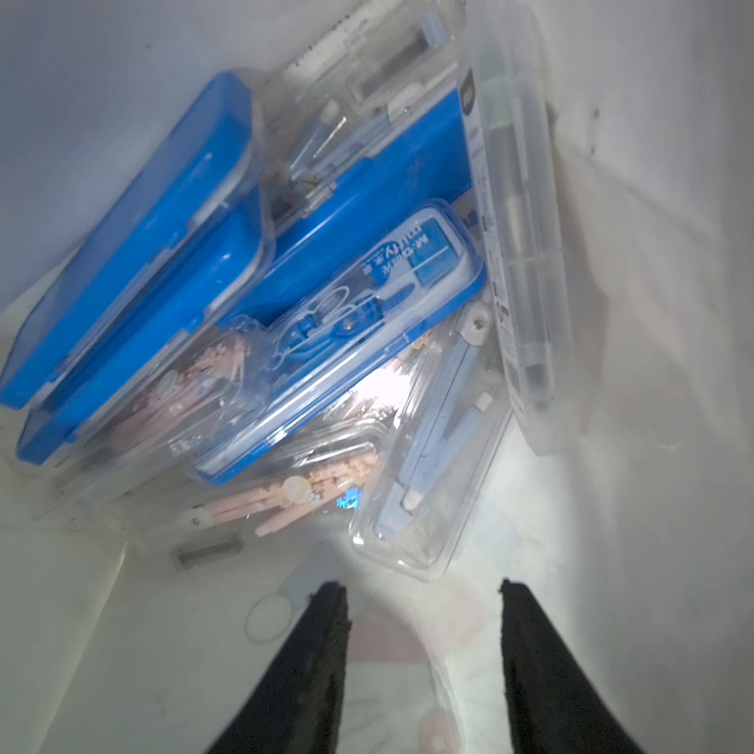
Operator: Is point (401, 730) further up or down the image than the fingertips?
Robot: down
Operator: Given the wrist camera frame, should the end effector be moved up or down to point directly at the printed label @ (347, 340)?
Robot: up
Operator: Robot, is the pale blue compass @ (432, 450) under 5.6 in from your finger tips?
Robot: yep
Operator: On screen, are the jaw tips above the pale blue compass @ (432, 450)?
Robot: nope
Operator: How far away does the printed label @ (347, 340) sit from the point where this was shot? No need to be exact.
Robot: ~7 in
